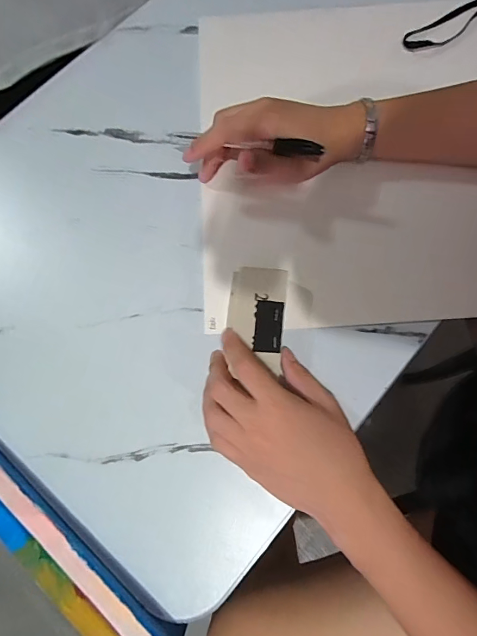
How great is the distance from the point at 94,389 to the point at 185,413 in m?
0.09

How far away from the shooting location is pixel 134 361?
377 millimetres

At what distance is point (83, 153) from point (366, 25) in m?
0.35

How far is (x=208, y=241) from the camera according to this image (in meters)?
0.40

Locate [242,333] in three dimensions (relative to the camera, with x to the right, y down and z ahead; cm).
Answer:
(0.4, 1.5, 34.7)

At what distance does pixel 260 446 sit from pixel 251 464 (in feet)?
0.07

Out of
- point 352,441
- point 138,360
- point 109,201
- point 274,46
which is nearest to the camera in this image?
point 352,441

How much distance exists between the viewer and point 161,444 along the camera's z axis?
1.125 feet

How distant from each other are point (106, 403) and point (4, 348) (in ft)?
0.37

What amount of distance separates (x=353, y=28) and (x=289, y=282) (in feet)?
1.03

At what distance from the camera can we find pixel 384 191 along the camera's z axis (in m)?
0.40

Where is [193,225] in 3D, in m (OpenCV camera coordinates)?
(-0.044, -0.091, 0.404)

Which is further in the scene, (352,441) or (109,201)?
(109,201)

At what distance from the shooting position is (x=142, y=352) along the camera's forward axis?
379mm

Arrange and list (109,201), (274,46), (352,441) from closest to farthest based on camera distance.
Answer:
(352,441) → (109,201) → (274,46)

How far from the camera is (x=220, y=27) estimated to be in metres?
0.48

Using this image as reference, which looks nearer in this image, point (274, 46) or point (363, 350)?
point (363, 350)

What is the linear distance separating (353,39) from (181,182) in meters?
0.25

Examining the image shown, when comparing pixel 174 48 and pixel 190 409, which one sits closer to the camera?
pixel 190 409

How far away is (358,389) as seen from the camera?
0.34 meters

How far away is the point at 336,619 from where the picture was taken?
43.6cm

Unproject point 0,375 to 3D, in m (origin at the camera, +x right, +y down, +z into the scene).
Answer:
(-0.217, 0.054, 0.374)

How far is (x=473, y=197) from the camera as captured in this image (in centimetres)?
38.8
